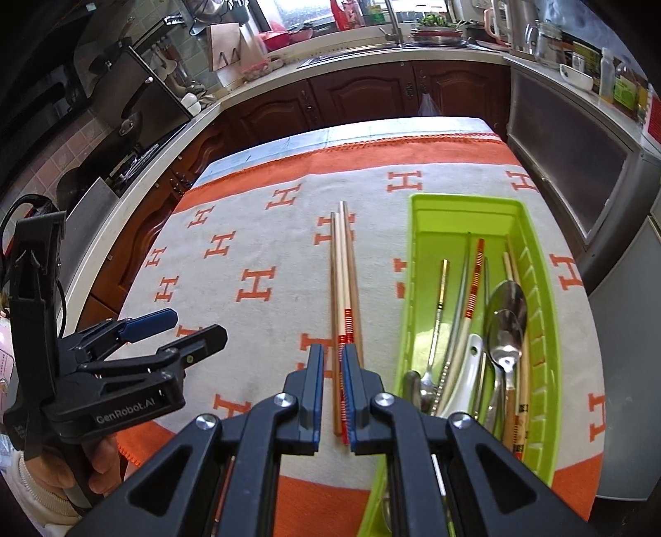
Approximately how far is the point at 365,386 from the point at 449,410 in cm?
10.5

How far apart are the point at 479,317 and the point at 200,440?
8.19 inches

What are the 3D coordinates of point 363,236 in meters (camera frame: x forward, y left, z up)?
(0.269, -0.034, 0.053)

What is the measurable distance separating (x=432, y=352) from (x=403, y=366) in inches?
1.93

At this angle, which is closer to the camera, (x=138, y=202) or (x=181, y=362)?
(x=181, y=362)

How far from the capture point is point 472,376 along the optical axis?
158mm

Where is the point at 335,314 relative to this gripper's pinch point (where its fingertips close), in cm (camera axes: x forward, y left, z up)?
(9.3, -0.2, 1.0)

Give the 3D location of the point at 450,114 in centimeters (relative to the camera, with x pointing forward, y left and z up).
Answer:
(70.4, -44.0, 63.1)

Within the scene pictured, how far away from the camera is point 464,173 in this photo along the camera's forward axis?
11.15 inches

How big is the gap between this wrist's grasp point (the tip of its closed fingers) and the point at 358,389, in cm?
4.5

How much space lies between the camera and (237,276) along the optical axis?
0.953 feet

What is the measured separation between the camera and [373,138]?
0.39 metres

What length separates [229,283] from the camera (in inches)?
11.36

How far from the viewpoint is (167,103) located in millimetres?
592

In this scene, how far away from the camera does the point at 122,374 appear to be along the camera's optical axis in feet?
0.30

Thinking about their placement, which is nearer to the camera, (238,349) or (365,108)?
(238,349)

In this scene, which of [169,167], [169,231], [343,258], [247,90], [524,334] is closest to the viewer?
[524,334]

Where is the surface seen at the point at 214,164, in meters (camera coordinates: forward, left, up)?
(0.548, 0.302, 0.310)

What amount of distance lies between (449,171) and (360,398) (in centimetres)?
32.2

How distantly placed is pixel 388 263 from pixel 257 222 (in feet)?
0.64

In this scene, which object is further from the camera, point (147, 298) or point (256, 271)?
point (147, 298)

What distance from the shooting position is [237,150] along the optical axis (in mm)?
870

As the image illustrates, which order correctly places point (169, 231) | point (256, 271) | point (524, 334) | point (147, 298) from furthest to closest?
point (169, 231)
point (147, 298)
point (256, 271)
point (524, 334)

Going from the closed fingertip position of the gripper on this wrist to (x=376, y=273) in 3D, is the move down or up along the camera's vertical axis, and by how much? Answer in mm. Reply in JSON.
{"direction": "up", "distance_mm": 47}

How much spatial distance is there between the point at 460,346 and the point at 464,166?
0.26 m

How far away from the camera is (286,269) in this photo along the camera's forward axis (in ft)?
0.90

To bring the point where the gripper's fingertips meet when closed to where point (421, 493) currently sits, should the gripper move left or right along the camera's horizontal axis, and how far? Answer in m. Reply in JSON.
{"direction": "right", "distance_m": 0.020}
